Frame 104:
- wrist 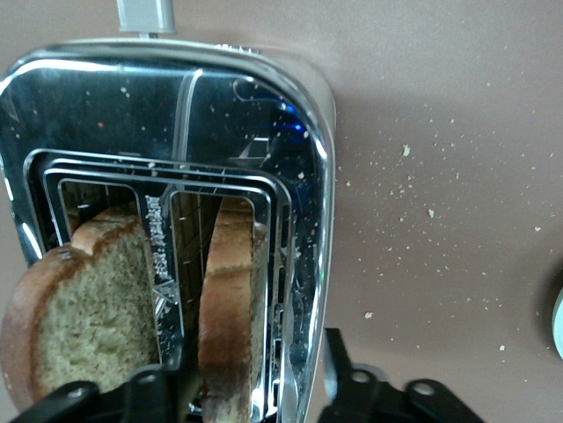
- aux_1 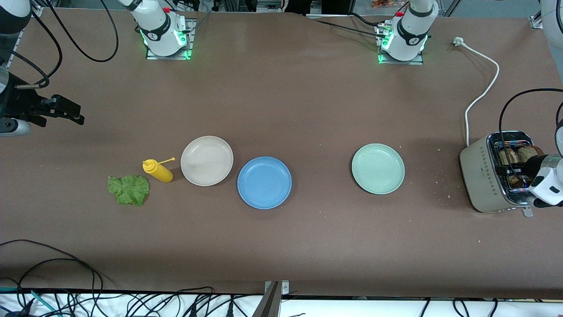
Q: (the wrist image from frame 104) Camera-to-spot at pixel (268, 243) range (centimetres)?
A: The photo places the spot at pixel (268, 243) at a depth of 14.9 cm.
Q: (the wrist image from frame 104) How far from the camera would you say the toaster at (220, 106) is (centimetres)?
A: The distance between the camera and the toaster at (220, 106) comes out to 12.4 cm.
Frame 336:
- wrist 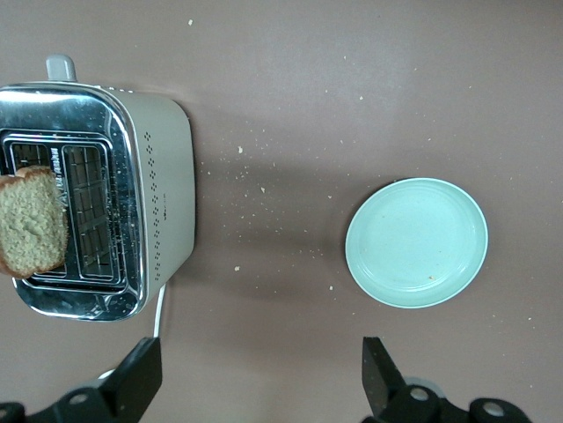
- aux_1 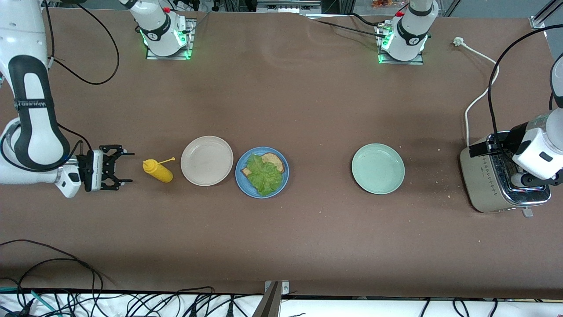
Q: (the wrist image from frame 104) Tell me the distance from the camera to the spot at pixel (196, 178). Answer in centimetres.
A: Along the camera's viewing axis, the spot at pixel (196, 178) is 14.0 cm out.
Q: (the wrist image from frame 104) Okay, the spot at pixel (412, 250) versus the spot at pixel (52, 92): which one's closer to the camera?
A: The spot at pixel (412, 250) and the spot at pixel (52, 92) differ in depth, and the closer of them is the spot at pixel (52, 92).
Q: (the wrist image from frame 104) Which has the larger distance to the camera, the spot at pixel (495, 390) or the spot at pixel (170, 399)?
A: Looking at the spot at pixel (495, 390) and the spot at pixel (170, 399), the one further back is the spot at pixel (495, 390).
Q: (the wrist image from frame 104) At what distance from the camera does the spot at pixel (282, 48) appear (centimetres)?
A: The distance between the camera and the spot at pixel (282, 48) comes out to 28.0 cm.
